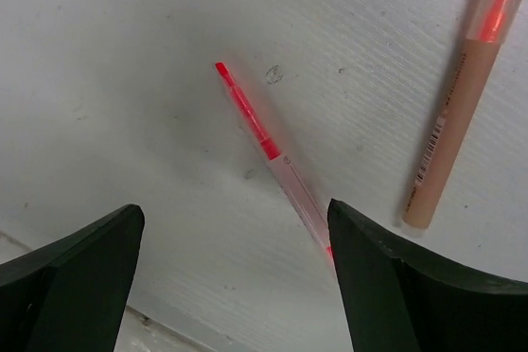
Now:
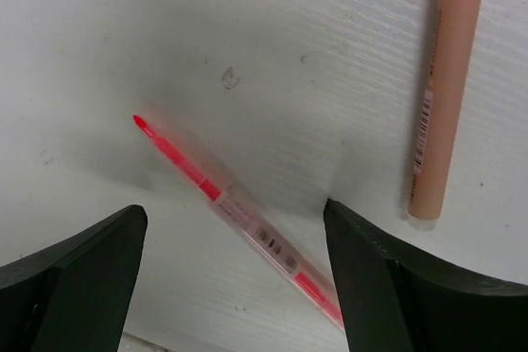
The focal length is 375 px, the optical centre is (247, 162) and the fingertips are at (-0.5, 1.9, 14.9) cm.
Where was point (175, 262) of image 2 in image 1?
[177, 235]
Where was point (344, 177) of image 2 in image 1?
[353, 180]
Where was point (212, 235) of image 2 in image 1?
[220, 214]
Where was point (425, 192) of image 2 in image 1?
[420, 204]
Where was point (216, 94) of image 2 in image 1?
[258, 86]
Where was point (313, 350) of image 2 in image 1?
[288, 335]
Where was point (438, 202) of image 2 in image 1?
[429, 214]
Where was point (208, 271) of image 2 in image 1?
[207, 247]
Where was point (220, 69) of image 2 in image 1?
[266, 65]
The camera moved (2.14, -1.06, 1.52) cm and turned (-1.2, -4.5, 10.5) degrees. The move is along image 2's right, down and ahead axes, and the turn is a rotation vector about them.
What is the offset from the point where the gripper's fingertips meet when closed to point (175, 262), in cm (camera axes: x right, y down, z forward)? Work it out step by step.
Same point in image 1: (177, 235)
Lens distortion: small
With the camera's turn undone = (177, 235) rotated by (1.2, 4.5, -10.5) degrees = (221, 235)
Parallax in x = 221 − 175 = 46 px
Pixels from centre = 221 − 247 = -26 px
Depth = (focal length × move right − pixels from centre × move ahead) / parallax = (375 × 2.14 − (-26) × 1.52) / 46 = (802.5 − (-39.52)) / 46 = 842.02 / 46 = 18.3 cm
Right of the camera = (x − centre x) × depth / focal length = (175 − 247) × 18.3 / 375 = -3.5 cm
Down from the camera = (y − centre y) × depth / focal length = (262 − 162) × 18.3 / 375 = 4.9 cm
Offset = (right, down, depth) − fingertips = (-3.5, 4.9, 18.3) − (-0.5, 1.9, 14.9) = (-3.0, 3.0, 3.4) cm
If I closed now, would that point be between the fingertips? no
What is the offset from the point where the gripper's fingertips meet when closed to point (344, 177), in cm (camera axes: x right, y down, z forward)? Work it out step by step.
Same point in image 1: (353, 180)
Lens distortion: small
With the camera's turn undone = (353, 180) rotated by (1.2, 4.5, -10.5) degrees = (386, 150)
Parallax in x = 386 − 344 = 42 px
Pixels from centre = 386 − 247 = 139 px
Depth = (focal length × move right − pixels from centre × move ahead) / parallax = (375 × 2.14 − 139 × 1.52) / 42 = (802.5 − 211.28) / 42 = 591.22 / 42 = 14.1 cm
Right of the camera = (x − centre x) × depth / focal length = (344 − 247) × 14.1 / 375 = 3.6 cm
Down from the camera = (y − centre y) × depth / focal length = (177 − 162) × 14.1 / 375 = 0.6 cm
Offset = (right, down, depth) − fingertips = (3.6, 0.6, 14.1) − (-0.5, 1.9, 14.9) = (4.1, -1.3, -0.8) cm
If I closed now, would that point be between the fingertips? maybe
